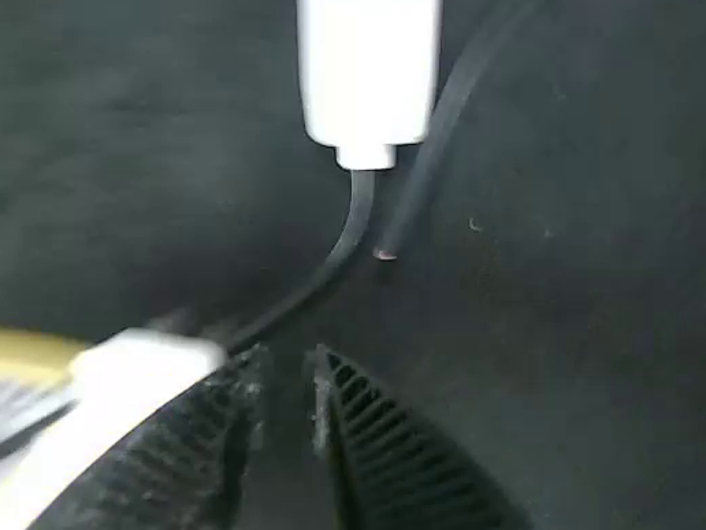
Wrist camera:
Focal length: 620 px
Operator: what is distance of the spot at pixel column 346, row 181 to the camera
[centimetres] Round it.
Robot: 20cm
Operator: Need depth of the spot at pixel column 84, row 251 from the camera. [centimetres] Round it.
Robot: 20cm
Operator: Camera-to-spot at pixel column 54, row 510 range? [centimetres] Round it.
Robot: 8cm
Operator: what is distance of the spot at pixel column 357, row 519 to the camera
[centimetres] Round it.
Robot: 9cm
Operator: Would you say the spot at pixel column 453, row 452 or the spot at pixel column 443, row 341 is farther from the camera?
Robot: The spot at pixel column 443, row 341
